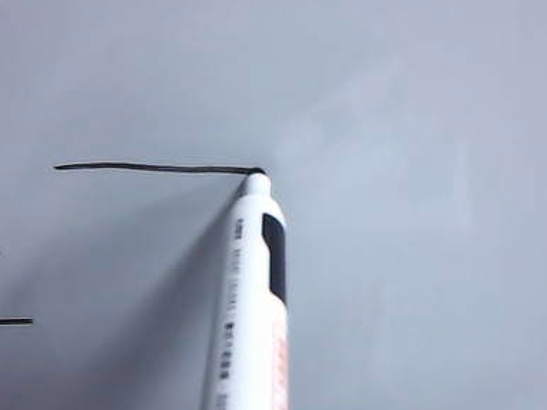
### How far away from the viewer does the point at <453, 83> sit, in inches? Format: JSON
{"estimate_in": 6.3}

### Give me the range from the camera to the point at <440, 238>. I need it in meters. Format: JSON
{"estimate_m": 0.180}

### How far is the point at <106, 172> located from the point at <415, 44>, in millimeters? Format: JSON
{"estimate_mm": 94}

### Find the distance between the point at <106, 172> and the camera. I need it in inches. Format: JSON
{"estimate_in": 7.6}

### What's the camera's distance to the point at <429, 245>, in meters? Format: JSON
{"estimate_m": 0.181}

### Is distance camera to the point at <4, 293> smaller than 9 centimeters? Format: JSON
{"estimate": false}

